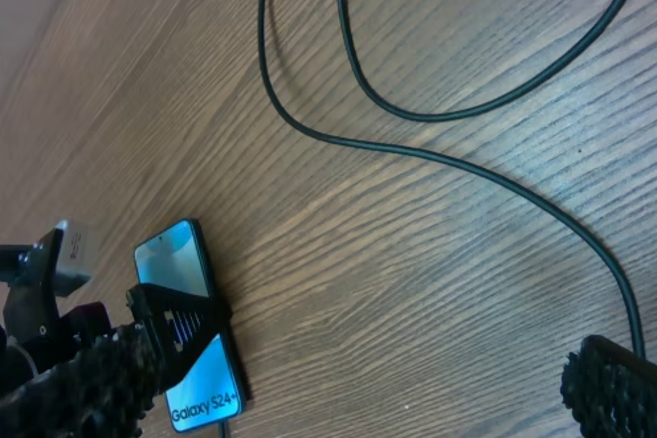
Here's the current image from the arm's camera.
the phone left-right relation to gripper - Left.
the phone distance along gripper axis - 16.2cm.
